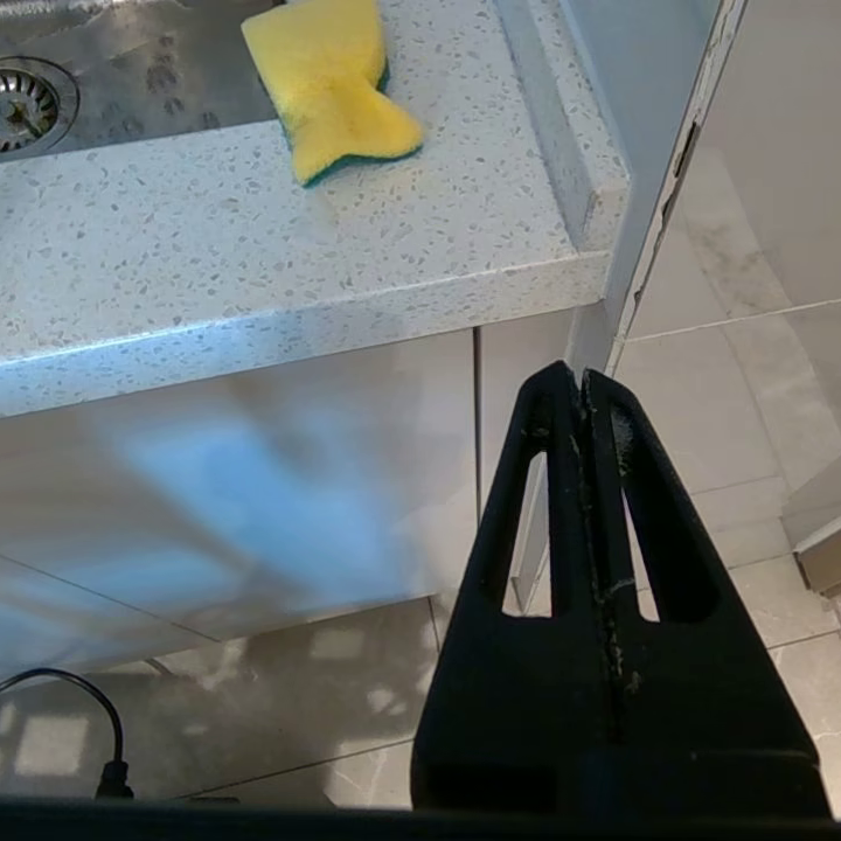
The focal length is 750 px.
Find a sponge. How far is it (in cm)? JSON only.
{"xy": [312, 39], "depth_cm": 34.4}
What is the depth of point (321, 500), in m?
0.578
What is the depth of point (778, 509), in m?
0.821
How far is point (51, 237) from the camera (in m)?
0.316
